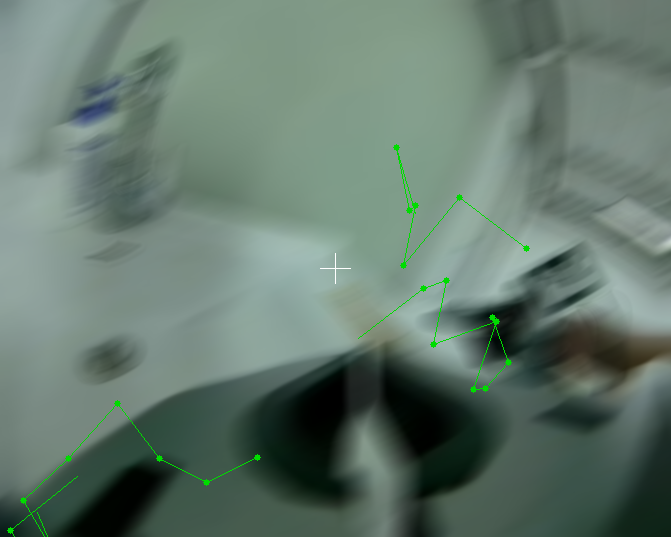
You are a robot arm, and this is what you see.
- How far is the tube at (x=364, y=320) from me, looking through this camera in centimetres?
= 36.3
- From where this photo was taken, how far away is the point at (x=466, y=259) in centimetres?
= 183.7
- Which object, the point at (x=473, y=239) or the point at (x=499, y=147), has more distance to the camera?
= point at (x=473, y=239)
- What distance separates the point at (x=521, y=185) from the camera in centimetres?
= 142.0
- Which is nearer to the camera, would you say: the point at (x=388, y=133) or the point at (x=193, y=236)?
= point at (x=193, y=236)
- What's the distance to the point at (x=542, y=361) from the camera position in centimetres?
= 12.7
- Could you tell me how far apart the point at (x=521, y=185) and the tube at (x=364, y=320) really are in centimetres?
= 227.7
